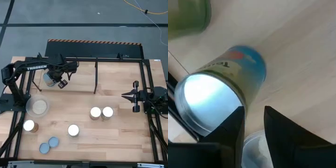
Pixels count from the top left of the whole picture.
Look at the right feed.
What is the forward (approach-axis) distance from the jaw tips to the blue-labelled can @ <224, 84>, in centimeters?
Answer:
1.7 cm.
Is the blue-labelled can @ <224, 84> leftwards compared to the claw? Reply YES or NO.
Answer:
YES.
